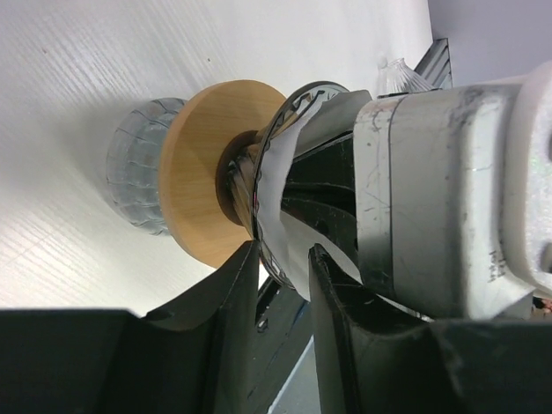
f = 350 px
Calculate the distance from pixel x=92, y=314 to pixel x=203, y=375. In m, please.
That's roughly 0.029 m.

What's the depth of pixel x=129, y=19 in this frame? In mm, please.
Somewhere near 246 mm.

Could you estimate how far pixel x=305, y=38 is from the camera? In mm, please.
Estimated at 385 mm.

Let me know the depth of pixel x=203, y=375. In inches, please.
Depth: 2.2 in.

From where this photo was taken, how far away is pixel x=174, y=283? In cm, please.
Approximately 31.4 cm.

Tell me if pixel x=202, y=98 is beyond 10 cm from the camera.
yes

